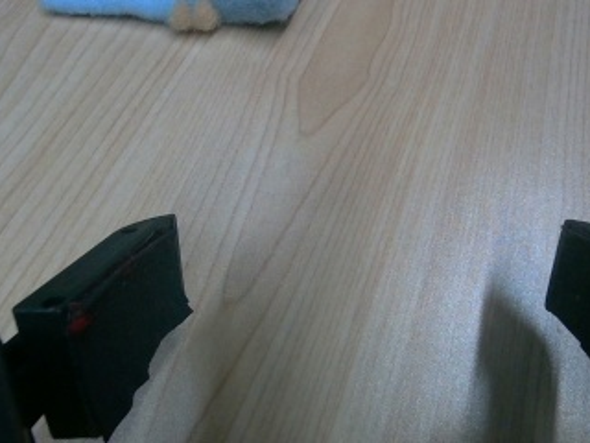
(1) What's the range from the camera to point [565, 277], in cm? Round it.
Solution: 8 centimetres
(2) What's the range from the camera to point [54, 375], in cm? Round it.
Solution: 6 centimetres
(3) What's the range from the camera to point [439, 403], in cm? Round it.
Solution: 9 centimetres
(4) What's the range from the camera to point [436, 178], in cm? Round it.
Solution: 12 centimetres
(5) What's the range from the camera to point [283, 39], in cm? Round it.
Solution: 15 centimetres
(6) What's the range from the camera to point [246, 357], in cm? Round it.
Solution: 10 centimetres
